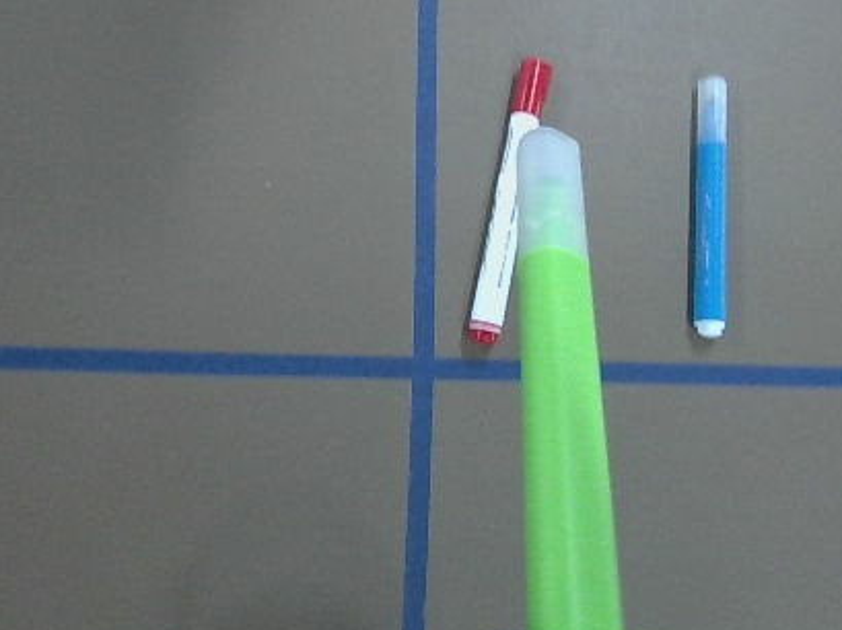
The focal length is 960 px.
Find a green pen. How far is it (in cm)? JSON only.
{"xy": [577, 622], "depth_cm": 15.4}
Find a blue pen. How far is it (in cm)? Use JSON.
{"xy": [713, 106], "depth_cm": 51.1}
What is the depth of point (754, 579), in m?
0.438
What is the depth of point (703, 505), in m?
0.446
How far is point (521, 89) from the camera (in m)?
0.489
